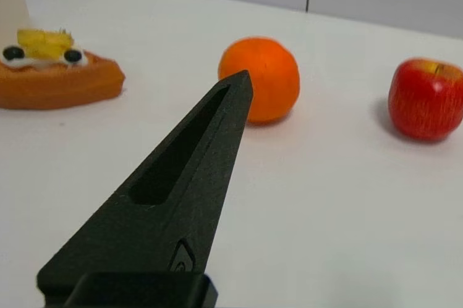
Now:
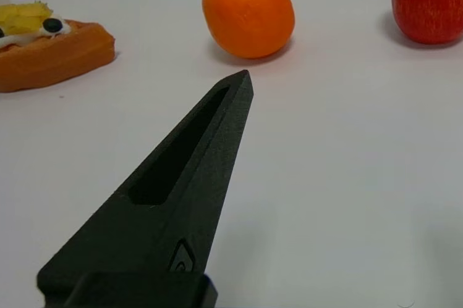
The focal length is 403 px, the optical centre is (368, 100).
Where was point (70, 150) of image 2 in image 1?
[63, 182]
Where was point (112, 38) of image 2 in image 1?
[123, 76]
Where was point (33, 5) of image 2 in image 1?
[59, 35]
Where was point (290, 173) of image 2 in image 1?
[275, 244]
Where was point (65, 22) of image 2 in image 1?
[84, 54]
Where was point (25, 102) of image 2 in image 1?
[24, 123]
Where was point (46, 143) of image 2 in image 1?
[40, 170]
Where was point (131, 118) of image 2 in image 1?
[128, 159]
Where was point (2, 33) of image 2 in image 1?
[22, 55]
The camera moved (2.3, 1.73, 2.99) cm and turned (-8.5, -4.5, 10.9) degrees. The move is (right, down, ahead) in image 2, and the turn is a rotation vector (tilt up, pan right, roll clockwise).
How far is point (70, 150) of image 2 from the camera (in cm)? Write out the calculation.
In image 1: (63, 182)
Lens distortion: small
Corrected for the turn = (63, 182) rotated by (8.5, 4.5, -10.9) degrees = (131, 167)
Disparity in x = 131 - 70 = 61 px
Pixels from centre = 131 - 368 = -237 px
Depth = (focal length * move right - pixels from centre * move ahead) / disparity = (403 * 2.3 - (-237) * 2.99) / 61 = (926.9 - (-708.63)) / 61 = 1635.53 / 61 = 26.8 cm
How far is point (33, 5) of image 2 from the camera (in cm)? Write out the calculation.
In image 1: (59, 35)
Lens distortion: small
Corrected for the turn = (59, 35) rotated by (8.5, 4.5, -10.9) degrees = (88, 33)
Disparity in x = 88 - 33 = 55 px
Pixels from centre = 88 - 368 = -280 px
Depth = (focal length * move right - pixels from centre * move ahead) / disparity = (403 * 2.3 - (-280) * 2.99) / 55 = (926.9 - (-837.2)) / 55 = 1764.1 / 55 = 32.1 cm
